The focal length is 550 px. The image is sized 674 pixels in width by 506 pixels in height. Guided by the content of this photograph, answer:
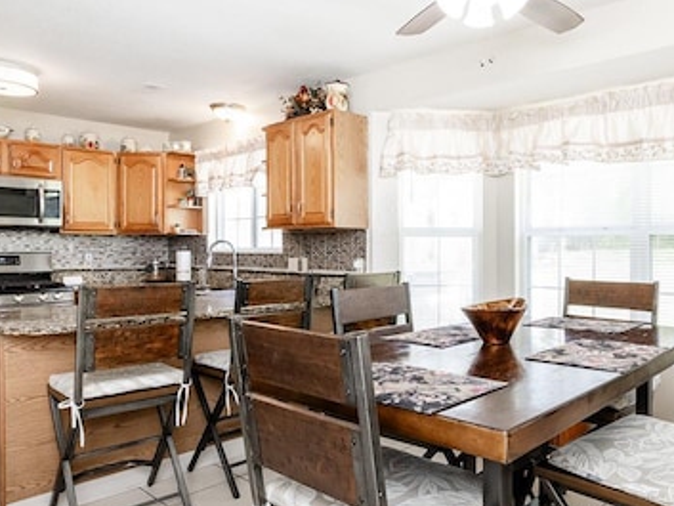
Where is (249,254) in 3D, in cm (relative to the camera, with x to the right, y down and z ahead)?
(-73, 3, 519)

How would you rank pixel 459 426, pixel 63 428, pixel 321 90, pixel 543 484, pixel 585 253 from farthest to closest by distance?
pixel 321 90 → pixel 585 253 → pixel 63 428 → pixel 543 484 → pixel 459 426

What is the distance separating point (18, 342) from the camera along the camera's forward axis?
2644mm

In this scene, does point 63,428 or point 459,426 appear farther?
point 63,428

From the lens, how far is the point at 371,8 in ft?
9.40

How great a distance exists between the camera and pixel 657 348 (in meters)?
1.72

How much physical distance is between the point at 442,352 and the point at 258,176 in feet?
11.3

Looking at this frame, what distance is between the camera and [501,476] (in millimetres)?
1196

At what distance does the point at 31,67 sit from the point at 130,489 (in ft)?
9.32

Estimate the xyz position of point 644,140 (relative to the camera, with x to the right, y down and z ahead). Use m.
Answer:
(1.68, -0.62, 2.79)

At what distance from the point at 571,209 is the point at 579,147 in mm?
431

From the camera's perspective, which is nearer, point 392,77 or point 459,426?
point 459,426

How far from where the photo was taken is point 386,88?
12.4 feet

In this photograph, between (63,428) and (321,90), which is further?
(321,90)

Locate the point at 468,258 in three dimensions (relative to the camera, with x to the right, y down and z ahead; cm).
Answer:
(95, 4, 384)

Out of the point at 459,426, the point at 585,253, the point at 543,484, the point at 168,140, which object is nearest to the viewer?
the point at 459,426

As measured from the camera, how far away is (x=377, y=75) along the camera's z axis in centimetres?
386

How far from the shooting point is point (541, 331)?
2.25 metres

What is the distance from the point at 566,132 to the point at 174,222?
12.7 ft

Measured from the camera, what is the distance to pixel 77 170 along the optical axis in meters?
5.42

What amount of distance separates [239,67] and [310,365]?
3165mm

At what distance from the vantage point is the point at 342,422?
1.13 m

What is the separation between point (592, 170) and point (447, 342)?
1.89m
